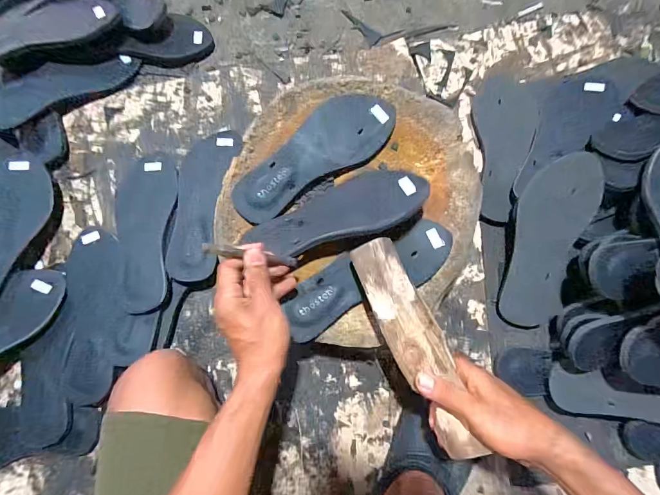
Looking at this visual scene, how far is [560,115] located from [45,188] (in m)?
0.768

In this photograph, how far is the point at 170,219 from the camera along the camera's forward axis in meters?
0.518

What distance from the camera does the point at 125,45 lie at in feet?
1.853

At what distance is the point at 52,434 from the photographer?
20.03 inches

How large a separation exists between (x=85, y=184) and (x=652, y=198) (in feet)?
2.570

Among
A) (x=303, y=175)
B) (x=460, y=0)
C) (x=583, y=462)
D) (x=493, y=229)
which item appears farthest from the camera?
(x=460, y=0)

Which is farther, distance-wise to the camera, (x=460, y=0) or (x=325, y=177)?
(x=460, y=0)

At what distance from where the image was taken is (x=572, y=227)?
471 millimetres

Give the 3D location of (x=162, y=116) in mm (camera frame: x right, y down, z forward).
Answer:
(-267, -210, 573)

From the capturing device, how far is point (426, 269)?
1.507 feet

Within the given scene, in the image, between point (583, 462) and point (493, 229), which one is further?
point (493, 229)

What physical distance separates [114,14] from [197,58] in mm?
124

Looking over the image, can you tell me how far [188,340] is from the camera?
0.525 meters

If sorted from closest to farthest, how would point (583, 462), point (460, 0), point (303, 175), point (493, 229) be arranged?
point (583, 462) → point (303, 175) → point (493, 229) → point (460, 0)

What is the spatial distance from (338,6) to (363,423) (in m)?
0.662

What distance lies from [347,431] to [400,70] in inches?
21.85

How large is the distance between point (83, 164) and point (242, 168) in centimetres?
28.9

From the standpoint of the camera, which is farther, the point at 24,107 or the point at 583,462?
the point at 24,107

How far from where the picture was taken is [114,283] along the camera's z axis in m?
0.504

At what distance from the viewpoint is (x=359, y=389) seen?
0.522m

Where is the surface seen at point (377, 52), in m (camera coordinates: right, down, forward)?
(0.078, -0.318, 0.585)

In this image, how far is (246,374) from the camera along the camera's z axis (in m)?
0.341

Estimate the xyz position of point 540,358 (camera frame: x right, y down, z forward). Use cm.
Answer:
(29.2, 15.4, 49.8)
